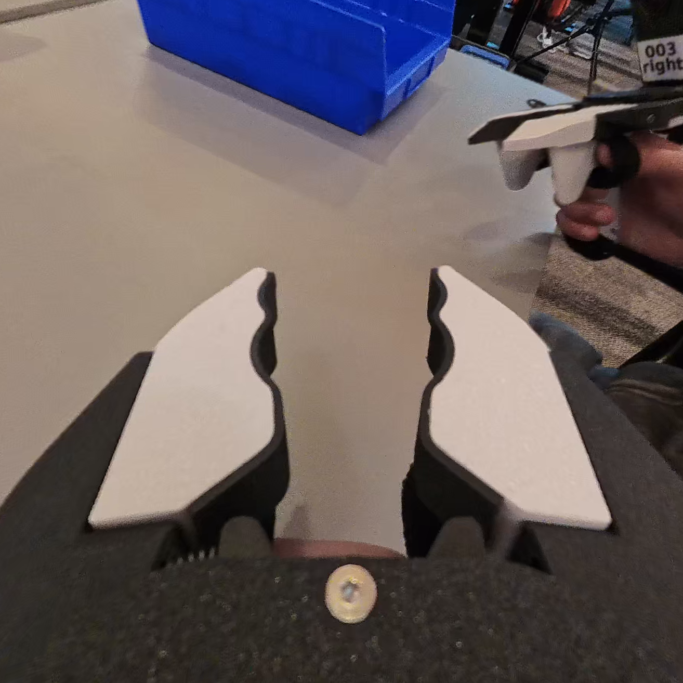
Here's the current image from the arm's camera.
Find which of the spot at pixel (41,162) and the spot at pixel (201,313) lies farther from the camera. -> the spot at pixel (41,162)
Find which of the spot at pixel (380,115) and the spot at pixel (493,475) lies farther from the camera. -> the spot at pixel (380,115)
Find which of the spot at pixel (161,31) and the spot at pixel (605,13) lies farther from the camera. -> the spot at pixel (605,13)
